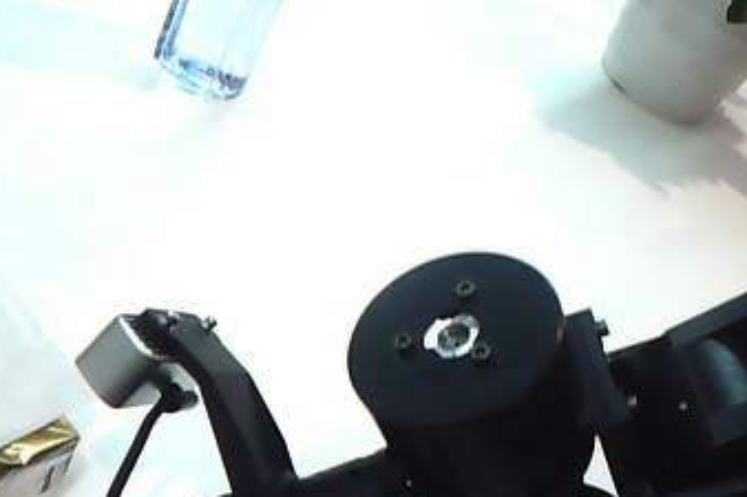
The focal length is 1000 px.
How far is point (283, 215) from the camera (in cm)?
59.8
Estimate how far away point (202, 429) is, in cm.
46.8
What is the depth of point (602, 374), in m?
0.29
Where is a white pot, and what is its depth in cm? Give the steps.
Position in the image: (675, 56)
Edge pixels: (625, 4), (732, 90)
Apparent size = sqrt((732 - 625)^2 + (90 - 4)^2) = 137 px
True size: about 12.3 cm
Depth = focal length * true size / apparent size = 1000 * 12.3 / 137 = 89.8 cm
